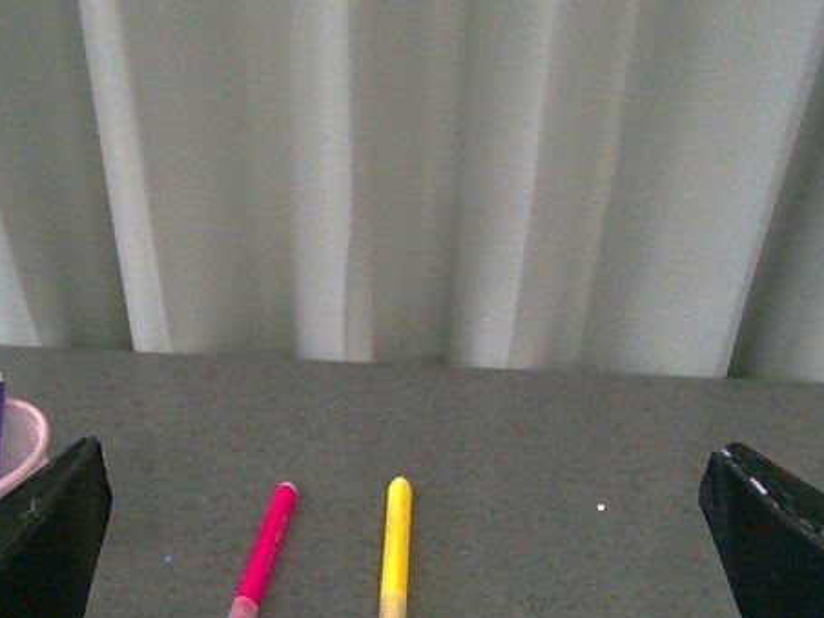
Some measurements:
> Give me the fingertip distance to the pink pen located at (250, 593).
35.5 cm
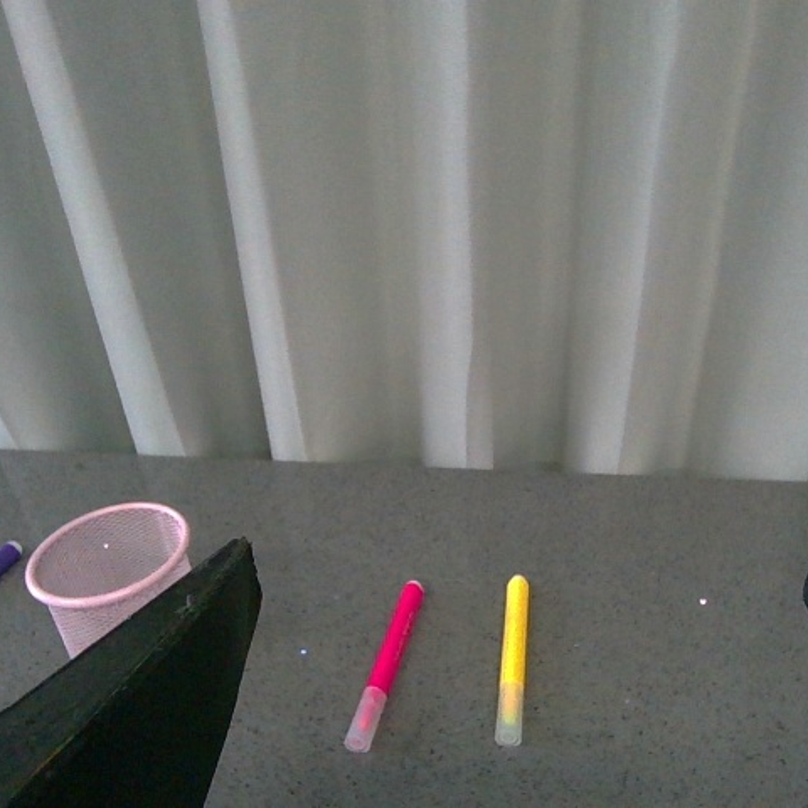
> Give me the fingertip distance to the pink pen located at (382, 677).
35.7 cm
